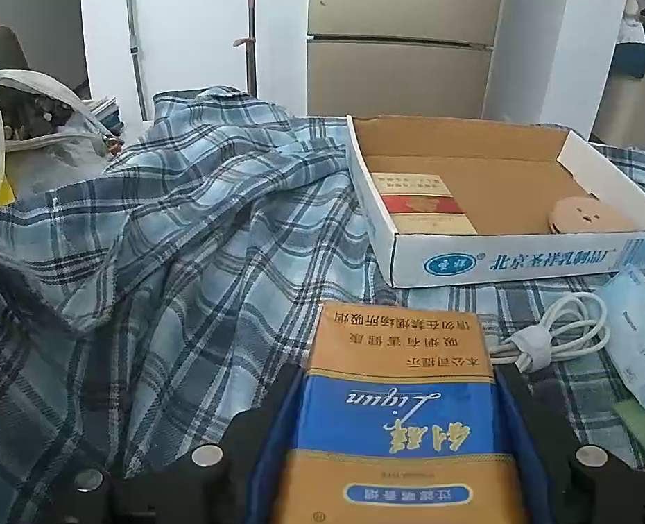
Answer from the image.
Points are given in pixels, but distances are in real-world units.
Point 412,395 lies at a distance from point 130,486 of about 7 centimetres.
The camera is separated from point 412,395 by 10 centimetres.
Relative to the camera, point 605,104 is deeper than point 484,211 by 93 centimetres.
